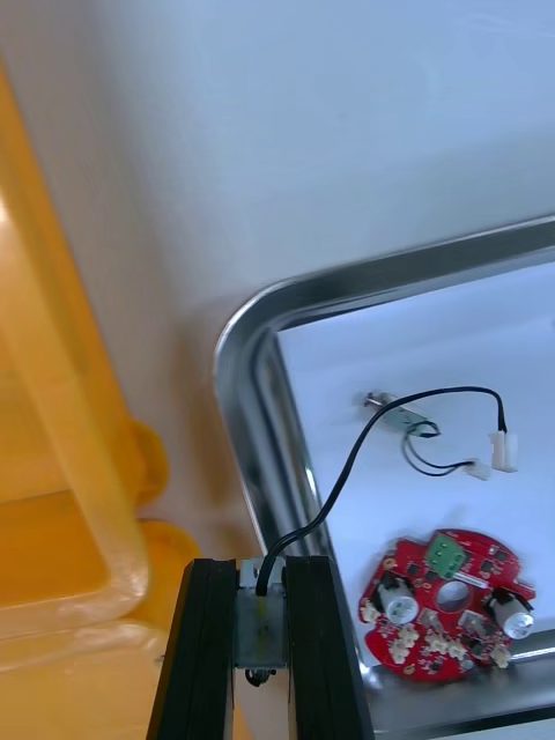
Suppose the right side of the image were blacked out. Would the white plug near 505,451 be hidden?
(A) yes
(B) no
(A)

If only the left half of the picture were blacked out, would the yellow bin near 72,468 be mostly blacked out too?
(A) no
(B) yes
(B)

